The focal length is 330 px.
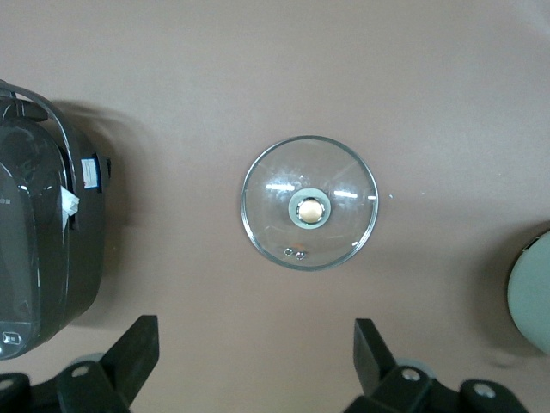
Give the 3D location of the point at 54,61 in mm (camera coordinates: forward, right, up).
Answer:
(567, -383, 255)

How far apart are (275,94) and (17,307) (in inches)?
19.37

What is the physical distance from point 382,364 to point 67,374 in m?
0.103

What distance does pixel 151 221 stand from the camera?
0.605 m

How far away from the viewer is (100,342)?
0.644 meters

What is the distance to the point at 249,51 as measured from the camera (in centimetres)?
55.7

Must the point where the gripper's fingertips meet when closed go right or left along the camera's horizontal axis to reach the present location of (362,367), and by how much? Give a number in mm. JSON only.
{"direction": "right", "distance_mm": 45}

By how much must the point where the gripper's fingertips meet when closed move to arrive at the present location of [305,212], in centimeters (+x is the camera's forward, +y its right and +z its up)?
(37.4, 5.5, 5.9)

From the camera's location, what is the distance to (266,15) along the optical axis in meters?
0.547

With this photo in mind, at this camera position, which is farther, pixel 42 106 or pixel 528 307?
pixel 528 307

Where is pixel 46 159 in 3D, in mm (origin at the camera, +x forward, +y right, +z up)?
(444, -311, 68)

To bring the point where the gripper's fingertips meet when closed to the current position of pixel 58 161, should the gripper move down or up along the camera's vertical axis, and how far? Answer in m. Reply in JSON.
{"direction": "up", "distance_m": 0.129}

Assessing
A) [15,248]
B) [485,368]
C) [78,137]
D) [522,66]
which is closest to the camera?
[15,248]

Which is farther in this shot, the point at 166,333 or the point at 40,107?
the point at 166,333

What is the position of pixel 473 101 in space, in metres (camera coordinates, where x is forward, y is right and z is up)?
(0.558, 0.330, 0.183)

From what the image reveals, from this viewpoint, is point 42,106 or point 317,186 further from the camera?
point 317,186

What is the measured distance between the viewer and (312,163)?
22.89 inches

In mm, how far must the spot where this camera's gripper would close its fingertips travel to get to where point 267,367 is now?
535

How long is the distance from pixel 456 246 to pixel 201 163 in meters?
0.480

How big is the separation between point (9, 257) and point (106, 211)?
7.37 inches

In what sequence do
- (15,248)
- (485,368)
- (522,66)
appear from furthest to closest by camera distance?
(485,368)
(522,66)
(15,248)

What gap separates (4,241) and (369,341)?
1.610 ft

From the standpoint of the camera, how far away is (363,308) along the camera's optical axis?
61.8 centimetres

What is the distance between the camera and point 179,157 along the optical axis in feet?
1.925

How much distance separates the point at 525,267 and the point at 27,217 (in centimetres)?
75.4

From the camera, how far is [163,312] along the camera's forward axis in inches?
24.84

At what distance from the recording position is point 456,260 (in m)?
0.600
